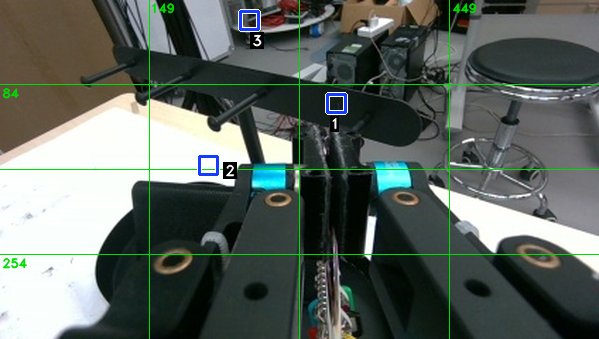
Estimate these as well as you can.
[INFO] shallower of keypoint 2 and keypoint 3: Keypoint 2.
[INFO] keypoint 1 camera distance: 0.157 m.
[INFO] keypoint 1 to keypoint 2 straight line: 0.314 m.
